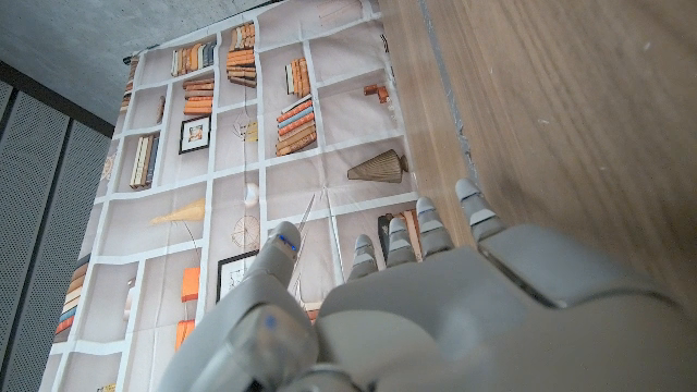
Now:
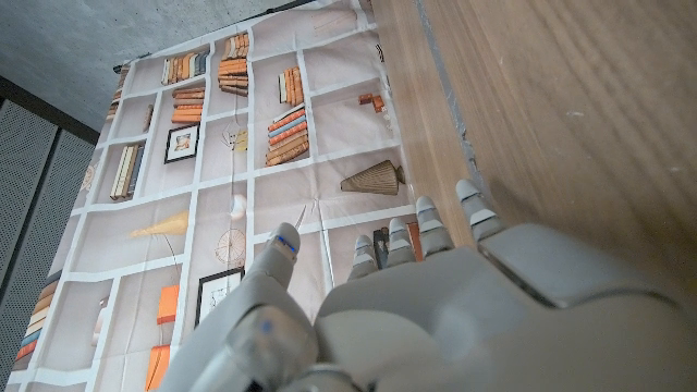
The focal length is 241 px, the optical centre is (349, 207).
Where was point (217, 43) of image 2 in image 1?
[223, 33]
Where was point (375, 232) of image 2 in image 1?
[380, 218]
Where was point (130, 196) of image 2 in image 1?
[148, 185]
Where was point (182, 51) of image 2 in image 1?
[189, 42]
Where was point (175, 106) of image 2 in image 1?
[187, 97]
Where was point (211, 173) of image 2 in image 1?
[224, 163]
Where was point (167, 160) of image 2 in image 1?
[182, 151]
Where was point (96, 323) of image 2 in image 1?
[126, 301]
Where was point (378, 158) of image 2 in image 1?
[383, 147]
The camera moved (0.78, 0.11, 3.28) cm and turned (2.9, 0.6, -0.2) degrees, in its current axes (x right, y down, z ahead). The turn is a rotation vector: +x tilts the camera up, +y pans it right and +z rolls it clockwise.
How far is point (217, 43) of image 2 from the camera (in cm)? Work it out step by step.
Same point in image 1: (223, 33)
Lens distortion: small, but non-square pixels can throw off triangulation
Estimated depth: about 75.7 cm
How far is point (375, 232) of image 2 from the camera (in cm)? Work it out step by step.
Same point in image 1: (380, 218)
Lens distortion: small
Without the rotation = (380, 218) rotated by (-2.9, -0.6, 0.2) degrees = (377, 230)
Parallax in x = 377 - 375 = 2 px, too small to triangulate
Estimated depth: about 45.2 cm
